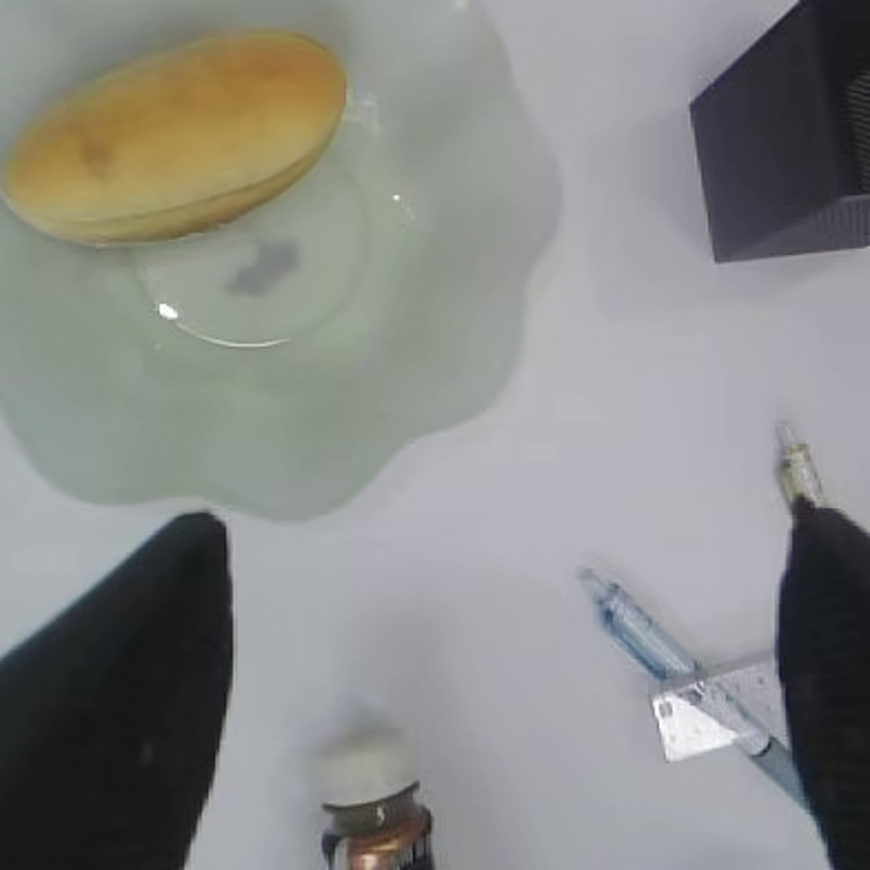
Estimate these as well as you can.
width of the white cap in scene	3.1 cm
